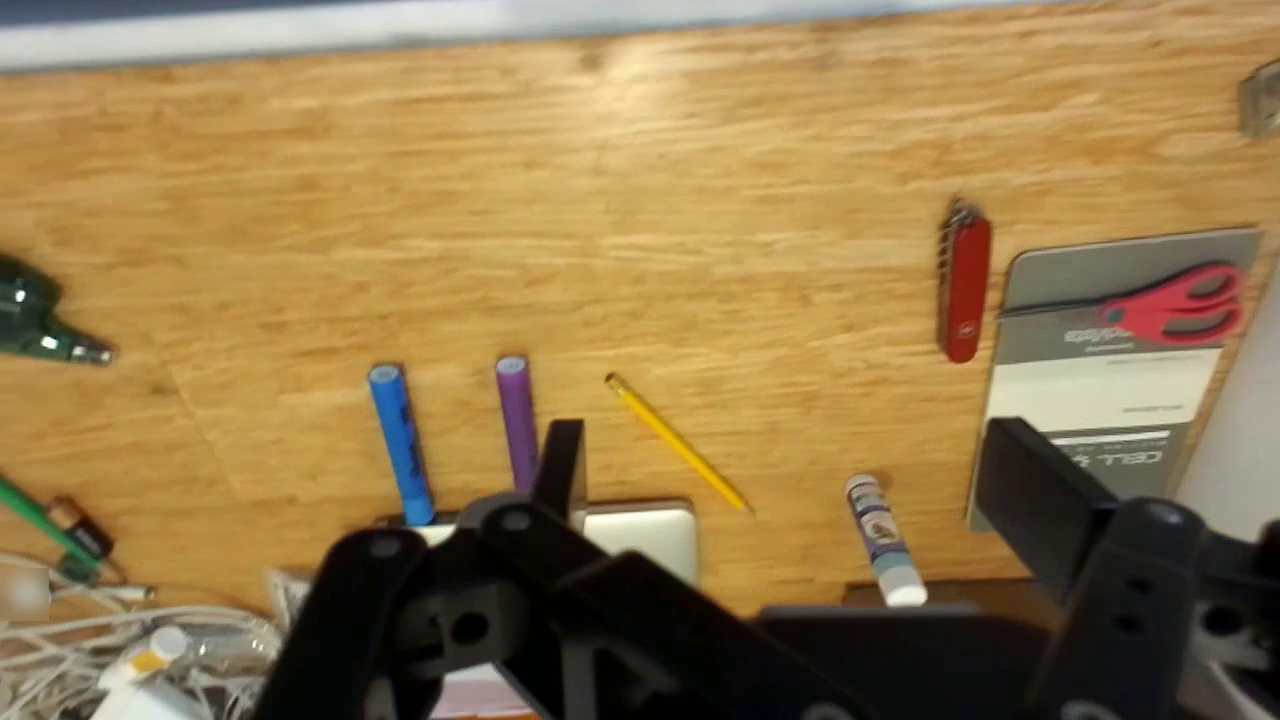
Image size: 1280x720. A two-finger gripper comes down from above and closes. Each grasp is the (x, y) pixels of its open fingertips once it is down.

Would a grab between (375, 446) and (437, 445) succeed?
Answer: Yes

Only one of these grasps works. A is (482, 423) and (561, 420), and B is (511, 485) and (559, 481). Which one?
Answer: A

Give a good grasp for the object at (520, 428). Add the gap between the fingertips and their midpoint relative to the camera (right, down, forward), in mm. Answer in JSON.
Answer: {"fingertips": [[489, 422], [553, 421]], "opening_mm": 38, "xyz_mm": [-75, 34, 444]}

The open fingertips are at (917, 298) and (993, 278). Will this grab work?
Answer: Yes

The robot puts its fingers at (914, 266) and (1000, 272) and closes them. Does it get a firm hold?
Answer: Yes

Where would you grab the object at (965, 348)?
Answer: [[917, 290], [994, 278]]

